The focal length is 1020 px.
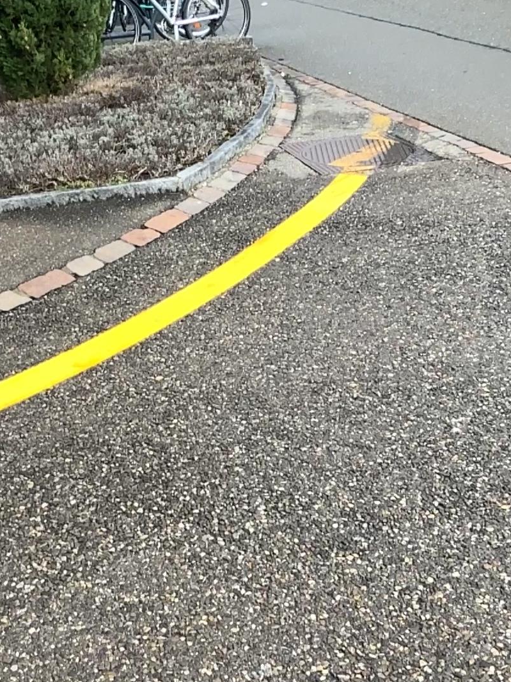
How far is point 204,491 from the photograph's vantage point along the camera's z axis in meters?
2.69

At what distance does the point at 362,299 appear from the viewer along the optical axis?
380cm

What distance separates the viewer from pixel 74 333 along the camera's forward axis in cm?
360

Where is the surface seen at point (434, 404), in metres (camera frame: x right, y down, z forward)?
(0.53, 0.19, 3.07)

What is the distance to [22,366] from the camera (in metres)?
3.36

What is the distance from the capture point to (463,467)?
2755mm

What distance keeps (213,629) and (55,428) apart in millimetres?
1042

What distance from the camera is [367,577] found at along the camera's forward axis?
2335mm

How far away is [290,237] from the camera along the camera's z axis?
4.37m

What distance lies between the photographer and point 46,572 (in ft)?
7.81

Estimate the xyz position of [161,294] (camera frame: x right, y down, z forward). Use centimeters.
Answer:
(-36, -18, 389)

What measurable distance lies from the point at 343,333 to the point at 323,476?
0.91 m

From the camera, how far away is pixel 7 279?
4046 mm

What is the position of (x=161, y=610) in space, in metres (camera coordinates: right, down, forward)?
(-0.21, 0.60, 2.24)
